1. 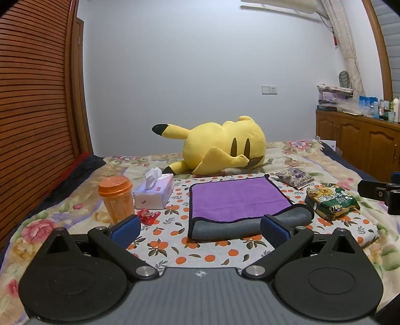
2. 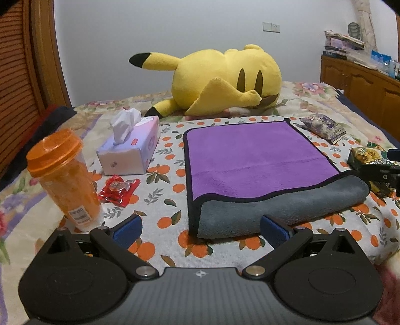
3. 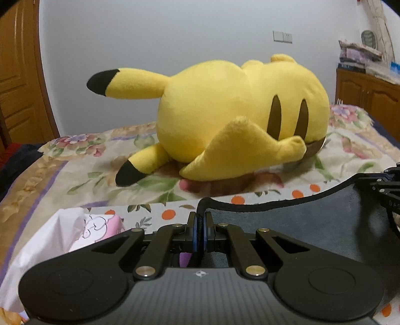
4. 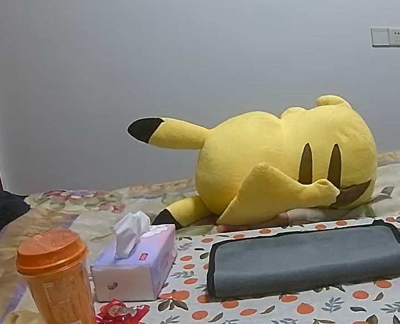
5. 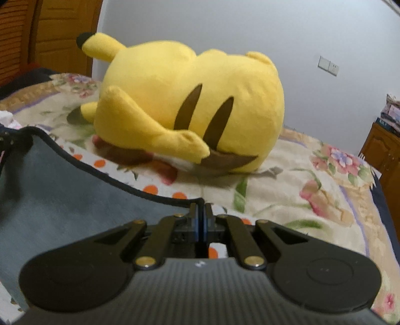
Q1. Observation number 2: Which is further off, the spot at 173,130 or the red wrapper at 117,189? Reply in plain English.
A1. It would be the spot at 173,130.

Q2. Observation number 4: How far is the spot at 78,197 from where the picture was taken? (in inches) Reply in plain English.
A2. Somewhere near 45.1 inches.

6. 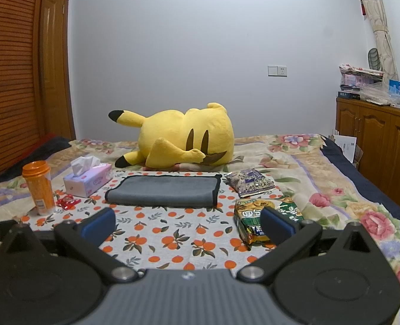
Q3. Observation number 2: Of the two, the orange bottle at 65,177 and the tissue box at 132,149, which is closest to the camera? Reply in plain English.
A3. The orange bottle is closer to the camera.

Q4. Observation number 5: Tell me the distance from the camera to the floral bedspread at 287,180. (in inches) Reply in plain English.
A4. Somewhere near 15.2 inches.

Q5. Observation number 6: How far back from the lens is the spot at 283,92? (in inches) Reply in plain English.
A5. It's about 69.2 inches away.

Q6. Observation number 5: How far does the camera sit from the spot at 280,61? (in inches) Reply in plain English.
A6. 42.6 inches.

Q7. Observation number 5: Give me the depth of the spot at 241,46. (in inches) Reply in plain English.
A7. Roughly 43.5 inches from the viewpoint.

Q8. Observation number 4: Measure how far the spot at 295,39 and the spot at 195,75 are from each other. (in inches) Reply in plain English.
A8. It comes to 19.1 inches.

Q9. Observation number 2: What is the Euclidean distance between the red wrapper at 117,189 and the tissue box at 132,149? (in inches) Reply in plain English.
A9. It comes to 2.9 inches.

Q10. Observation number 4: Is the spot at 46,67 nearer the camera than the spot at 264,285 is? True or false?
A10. false

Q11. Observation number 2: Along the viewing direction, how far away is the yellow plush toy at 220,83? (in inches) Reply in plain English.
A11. Depth: 18.2 inches.

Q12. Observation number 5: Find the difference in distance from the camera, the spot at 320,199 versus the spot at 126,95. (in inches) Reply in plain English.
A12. 4.7 inches behind.

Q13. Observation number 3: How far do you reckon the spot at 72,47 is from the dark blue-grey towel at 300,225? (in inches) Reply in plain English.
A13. roughly 68.4 inches

